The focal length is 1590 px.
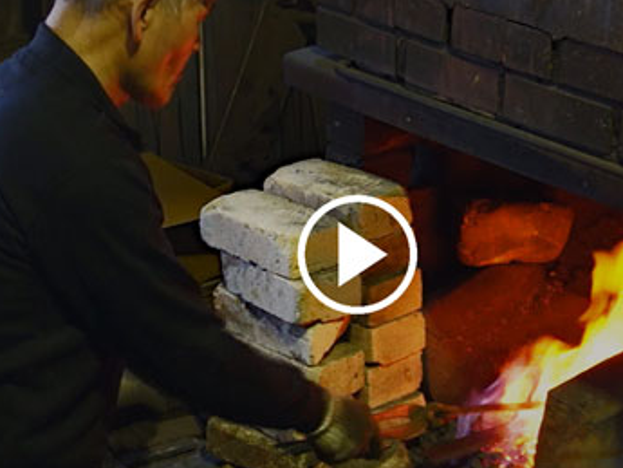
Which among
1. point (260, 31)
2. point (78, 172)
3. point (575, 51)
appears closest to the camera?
point (78, 172)

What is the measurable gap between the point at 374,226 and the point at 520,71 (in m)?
0.91

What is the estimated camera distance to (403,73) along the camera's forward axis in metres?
5.41

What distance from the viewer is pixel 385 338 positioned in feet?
18.5

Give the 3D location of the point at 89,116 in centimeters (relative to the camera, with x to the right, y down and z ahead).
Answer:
(-46, -24, 333)

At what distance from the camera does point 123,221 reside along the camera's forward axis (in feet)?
10.8

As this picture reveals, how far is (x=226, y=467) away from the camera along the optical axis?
5.71 meters

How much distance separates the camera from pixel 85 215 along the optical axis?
3.25 metres

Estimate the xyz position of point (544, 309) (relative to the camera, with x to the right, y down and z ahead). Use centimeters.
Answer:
(87, 28, 593)

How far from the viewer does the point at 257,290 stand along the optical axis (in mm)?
5492

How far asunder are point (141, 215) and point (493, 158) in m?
2.00

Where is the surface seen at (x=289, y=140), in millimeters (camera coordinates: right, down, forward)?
(-101, -440, 7471)

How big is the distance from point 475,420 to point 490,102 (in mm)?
1384

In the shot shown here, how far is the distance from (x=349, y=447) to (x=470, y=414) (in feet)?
6.63

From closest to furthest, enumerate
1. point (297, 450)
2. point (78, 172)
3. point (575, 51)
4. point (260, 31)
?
1. point (78, 172)
2. point (575, 51)
3. point (297, 450)
4. point (260, 31)

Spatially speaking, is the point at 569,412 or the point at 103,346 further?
the point at 569,412

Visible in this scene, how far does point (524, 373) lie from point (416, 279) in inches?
22.6

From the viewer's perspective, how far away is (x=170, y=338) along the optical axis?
340 cm

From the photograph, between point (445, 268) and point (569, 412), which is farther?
point (445, 268)

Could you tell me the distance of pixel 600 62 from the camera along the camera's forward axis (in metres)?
4.54

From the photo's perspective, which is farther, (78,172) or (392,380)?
(392,380)

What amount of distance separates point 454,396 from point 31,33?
2.76 meters

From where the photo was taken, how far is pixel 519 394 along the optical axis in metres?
5.89
